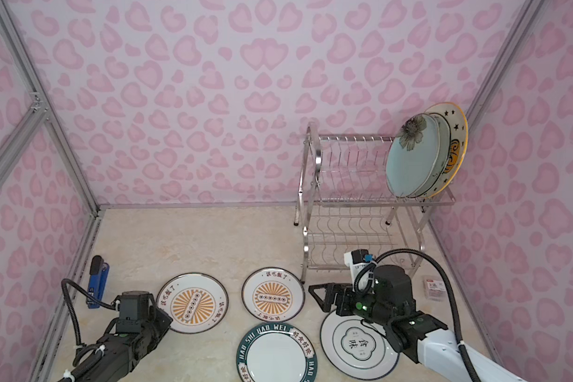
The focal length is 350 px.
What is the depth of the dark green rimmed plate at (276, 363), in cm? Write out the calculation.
Edge pixels: (235, 363), (317, 363)
Physical span: about 20.1 cm
Span in the image = 317 - 235 = 82 px
Distance = focal length * physical span / span in the image = 350 * 20.1 / 82 = 85.8 cm
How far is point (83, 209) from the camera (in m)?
1.221
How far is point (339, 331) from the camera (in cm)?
92.5
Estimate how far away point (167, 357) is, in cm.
89.2
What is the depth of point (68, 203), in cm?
112.8
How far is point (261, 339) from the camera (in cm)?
91.2
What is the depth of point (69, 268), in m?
1.126
